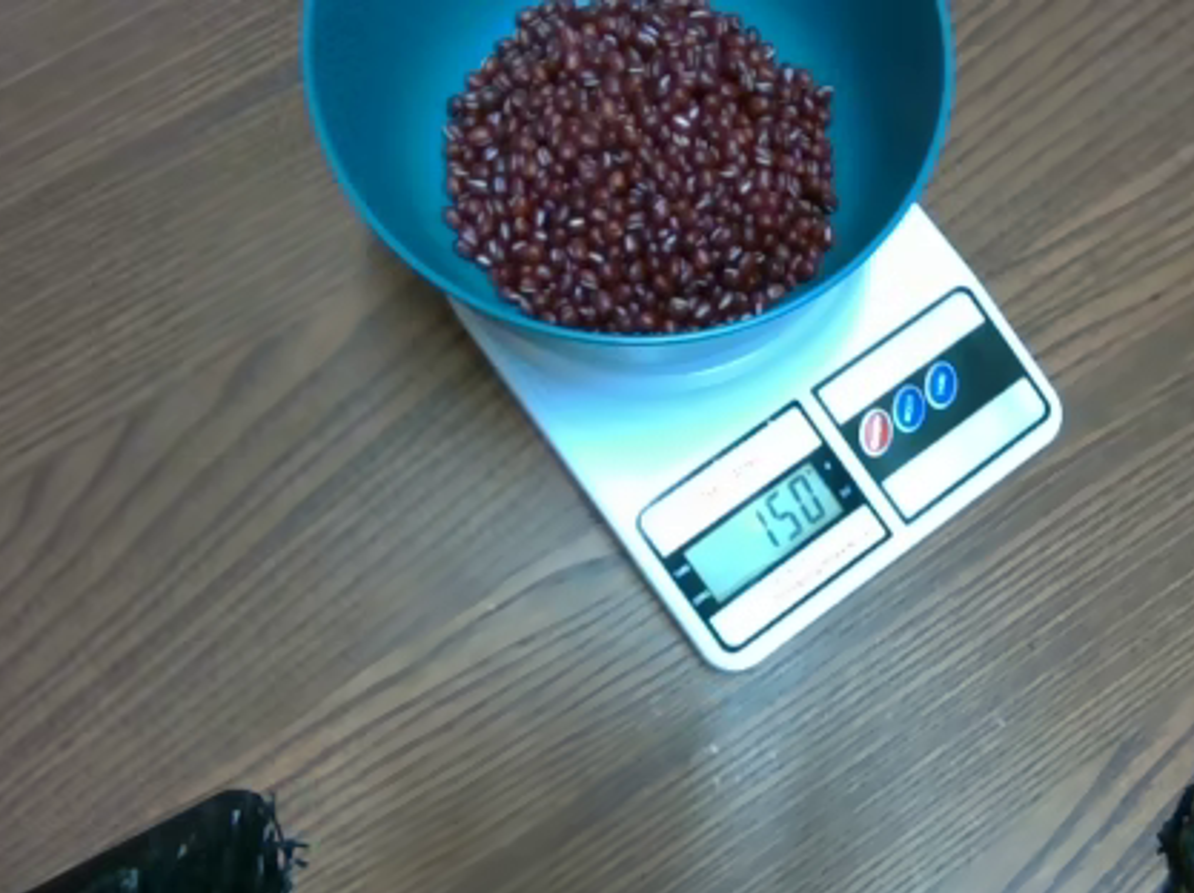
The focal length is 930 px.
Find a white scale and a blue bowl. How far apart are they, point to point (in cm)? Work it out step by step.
White scale: pixel (774, 447), depth ≈ 30.5 cm
Blue bowl: pixel (393, 52), depth ≈ 26.2 cm
Gap across the image ≈ 15.5 cm
Depth gap = 30.5 - 26.2 = 4.3 cm
Straight-line distance = √(gap across the image² + depth gap²) = √(15.5² + 4.3²) = 16.1 cm
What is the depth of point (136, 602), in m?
0.300
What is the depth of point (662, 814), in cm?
30.2
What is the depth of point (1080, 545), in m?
0.329
